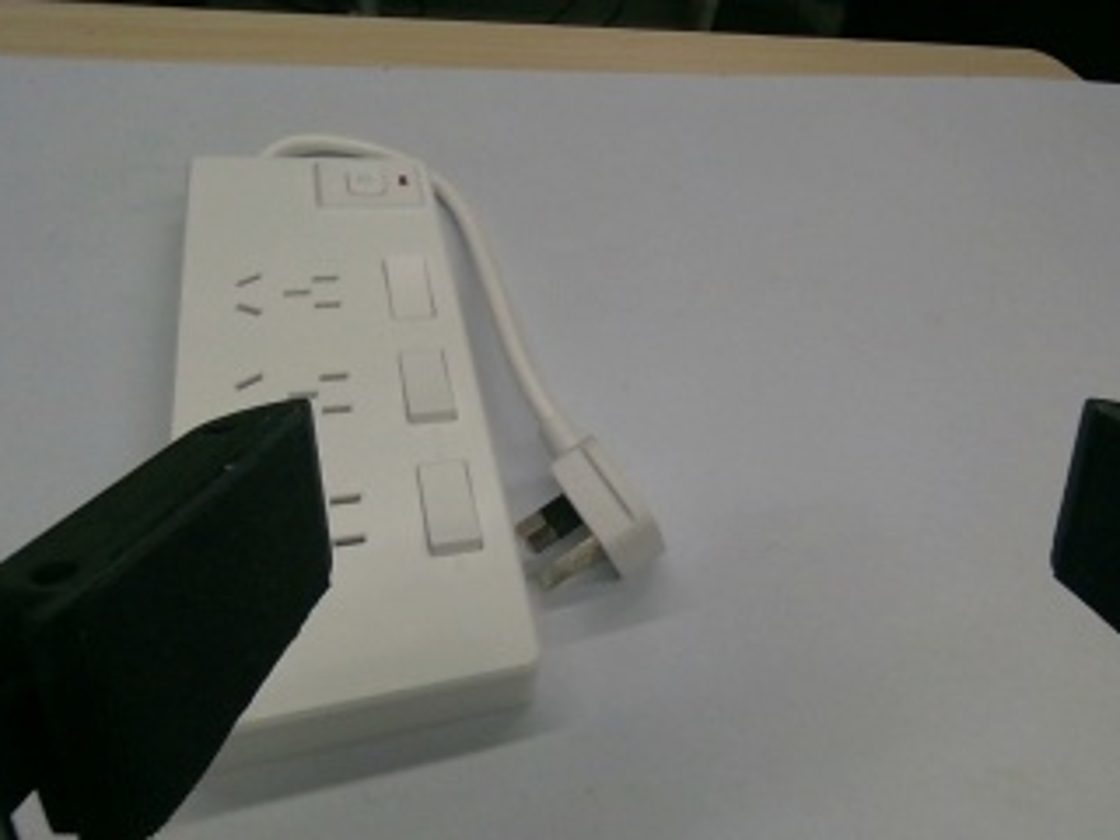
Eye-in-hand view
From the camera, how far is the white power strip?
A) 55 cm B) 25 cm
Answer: B) 25 cm
